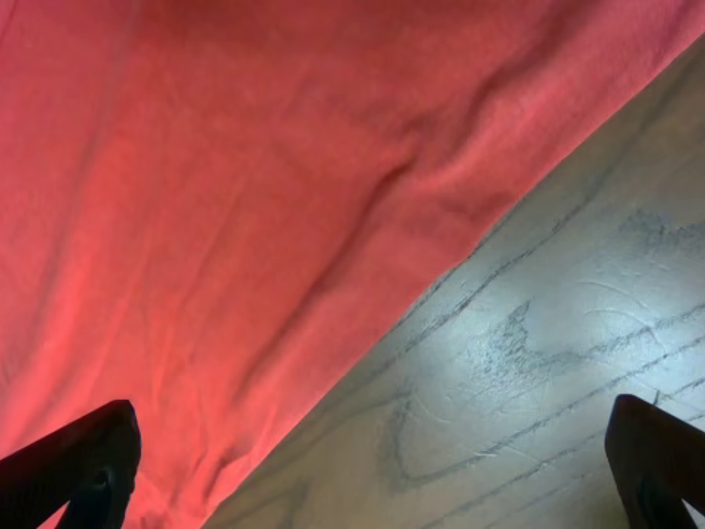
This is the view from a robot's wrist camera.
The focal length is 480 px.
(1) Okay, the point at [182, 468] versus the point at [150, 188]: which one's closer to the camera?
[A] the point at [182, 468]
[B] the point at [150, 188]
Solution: B
